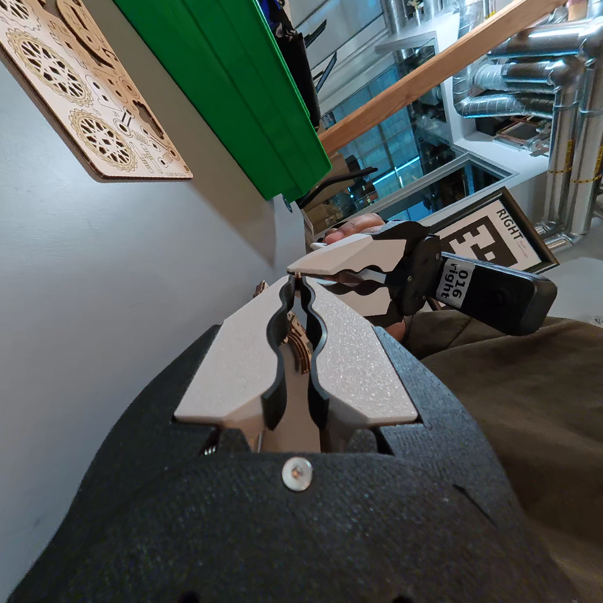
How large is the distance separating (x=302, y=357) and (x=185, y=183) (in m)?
0.176

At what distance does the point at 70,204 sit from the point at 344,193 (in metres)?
4.966

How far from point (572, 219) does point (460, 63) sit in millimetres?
1683

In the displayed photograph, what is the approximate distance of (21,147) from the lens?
0.343ft

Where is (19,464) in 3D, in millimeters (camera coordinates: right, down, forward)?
(-79, 46, 71)

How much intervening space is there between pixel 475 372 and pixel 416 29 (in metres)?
5.469

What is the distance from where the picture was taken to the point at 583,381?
0.248 metres

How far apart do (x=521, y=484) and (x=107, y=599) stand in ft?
0.963

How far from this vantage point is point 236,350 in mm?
84

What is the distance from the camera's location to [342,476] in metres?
0.050

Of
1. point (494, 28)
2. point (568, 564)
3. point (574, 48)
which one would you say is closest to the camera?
point (568, 564)

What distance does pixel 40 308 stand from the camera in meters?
0.089

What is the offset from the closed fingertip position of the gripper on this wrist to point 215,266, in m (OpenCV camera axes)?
(-0.065, -0.012, 0.039)

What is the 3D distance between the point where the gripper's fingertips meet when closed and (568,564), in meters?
0.264

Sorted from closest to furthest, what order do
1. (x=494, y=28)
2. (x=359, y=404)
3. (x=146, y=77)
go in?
(x=359, y=404)
(x=146, y=77)
(x=494, y=28)

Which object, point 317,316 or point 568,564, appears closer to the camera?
point 317,316

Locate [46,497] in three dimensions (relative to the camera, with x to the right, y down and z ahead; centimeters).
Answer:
(-7.3, 5.7, 7.3)

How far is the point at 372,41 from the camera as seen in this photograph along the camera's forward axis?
16.071ft

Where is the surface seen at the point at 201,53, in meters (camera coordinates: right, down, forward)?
(-0.095, -0.236, 0.242)

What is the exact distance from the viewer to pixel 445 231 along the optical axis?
0.723 m

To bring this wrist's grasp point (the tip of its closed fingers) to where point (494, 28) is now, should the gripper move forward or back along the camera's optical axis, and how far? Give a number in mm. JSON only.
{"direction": "forward", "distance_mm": 1807}

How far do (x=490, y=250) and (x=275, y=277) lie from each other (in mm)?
684

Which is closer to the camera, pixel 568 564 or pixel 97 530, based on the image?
pixel 97 530

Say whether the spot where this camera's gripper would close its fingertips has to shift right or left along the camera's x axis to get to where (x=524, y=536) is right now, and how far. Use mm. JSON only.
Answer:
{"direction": "right", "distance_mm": 40}

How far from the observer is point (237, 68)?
9.87 inches

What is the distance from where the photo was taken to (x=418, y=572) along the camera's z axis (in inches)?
1.54

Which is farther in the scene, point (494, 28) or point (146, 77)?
point (494, 28)
